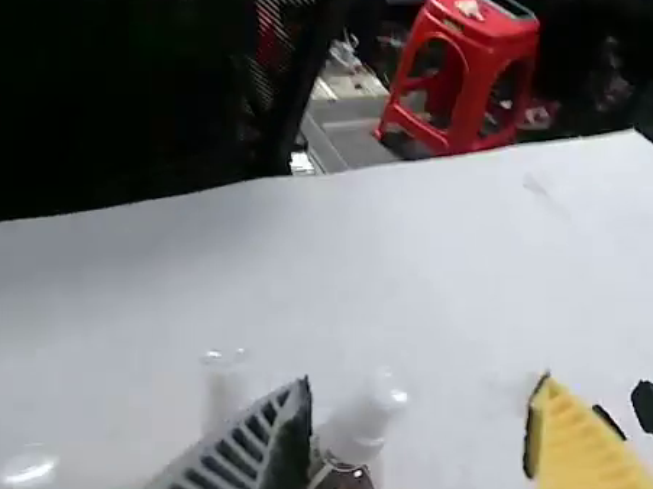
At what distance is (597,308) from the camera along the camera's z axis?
0.450m

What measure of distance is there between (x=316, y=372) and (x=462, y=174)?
0.233 metres

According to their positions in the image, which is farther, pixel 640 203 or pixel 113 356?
pixel 640 203

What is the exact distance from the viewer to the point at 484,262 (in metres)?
0.473

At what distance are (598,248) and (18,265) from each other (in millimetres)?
410

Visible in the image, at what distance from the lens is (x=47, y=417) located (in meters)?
0.359

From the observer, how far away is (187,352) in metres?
0.396

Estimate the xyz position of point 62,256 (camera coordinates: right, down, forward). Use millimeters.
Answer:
(-172, 8, 440)

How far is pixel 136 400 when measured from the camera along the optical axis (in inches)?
14.50

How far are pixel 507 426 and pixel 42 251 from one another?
317 millimetres

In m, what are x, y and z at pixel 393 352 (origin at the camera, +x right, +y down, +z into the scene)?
(0.042, 0.068, 0.410)

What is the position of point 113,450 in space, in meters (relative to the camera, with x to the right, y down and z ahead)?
(-0.111, 0.108, 0.346)

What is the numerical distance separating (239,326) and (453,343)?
5.43 inches

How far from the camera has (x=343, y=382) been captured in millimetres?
391

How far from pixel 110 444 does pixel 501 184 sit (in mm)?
354

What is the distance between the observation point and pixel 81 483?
33.4 centimetres

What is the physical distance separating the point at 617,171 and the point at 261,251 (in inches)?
12.74

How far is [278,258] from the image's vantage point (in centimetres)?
45.7

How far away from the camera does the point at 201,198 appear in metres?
0.491
